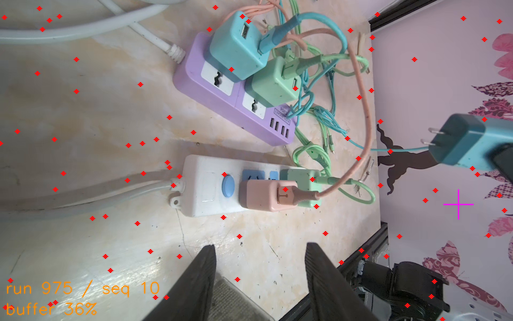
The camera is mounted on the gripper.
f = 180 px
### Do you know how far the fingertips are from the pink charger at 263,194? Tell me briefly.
The distance separating the pink charger at 263,194 from the fingertips is 67 mm.

